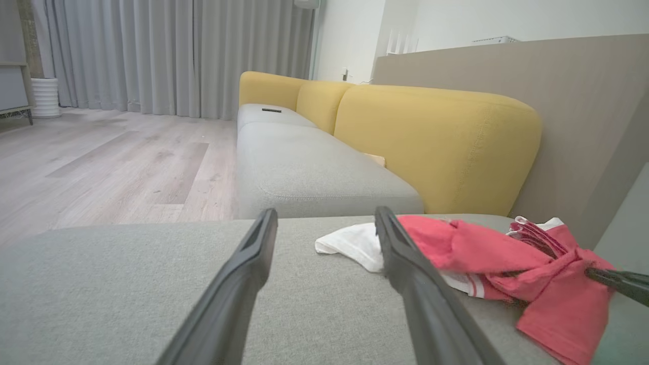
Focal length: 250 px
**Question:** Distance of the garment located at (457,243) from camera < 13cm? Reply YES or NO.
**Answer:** NO

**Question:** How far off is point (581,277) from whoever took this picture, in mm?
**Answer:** Around 258mm.

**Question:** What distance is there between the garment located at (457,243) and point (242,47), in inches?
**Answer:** approx 145.1in

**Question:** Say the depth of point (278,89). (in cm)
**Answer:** Depth: 268.2cm.

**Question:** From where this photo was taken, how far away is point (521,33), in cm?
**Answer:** Somewhere near 110.1cm.

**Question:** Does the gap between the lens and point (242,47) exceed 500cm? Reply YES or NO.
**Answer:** NO

